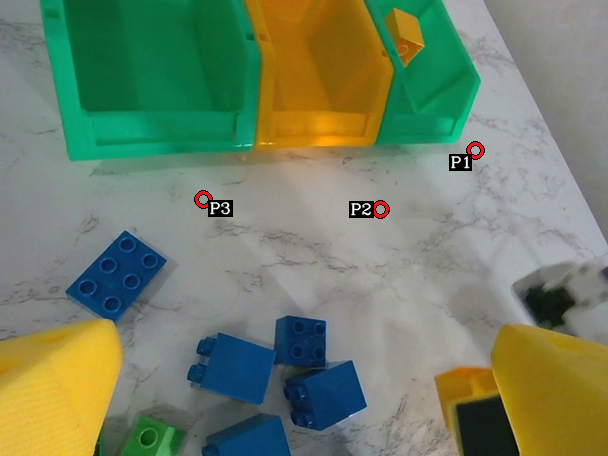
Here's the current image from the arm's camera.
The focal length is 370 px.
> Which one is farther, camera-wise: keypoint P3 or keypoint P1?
Looks like keypoint P1.
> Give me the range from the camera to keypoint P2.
Estimated at 35.5cm.
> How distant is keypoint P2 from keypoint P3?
That's roughly 16.7cm.
